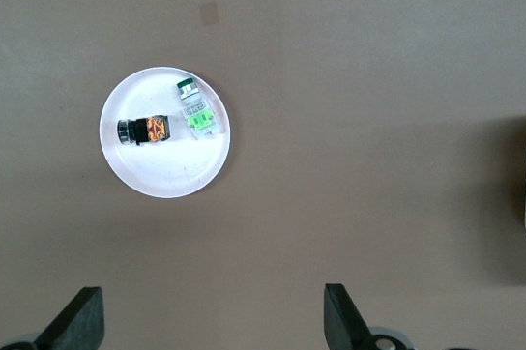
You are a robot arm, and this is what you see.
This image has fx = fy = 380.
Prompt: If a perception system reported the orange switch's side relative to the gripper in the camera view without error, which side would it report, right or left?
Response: left

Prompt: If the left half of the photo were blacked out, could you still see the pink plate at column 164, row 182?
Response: no

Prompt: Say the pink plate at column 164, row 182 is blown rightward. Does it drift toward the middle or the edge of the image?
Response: the middle

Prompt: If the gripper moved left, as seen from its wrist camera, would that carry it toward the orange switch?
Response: yes

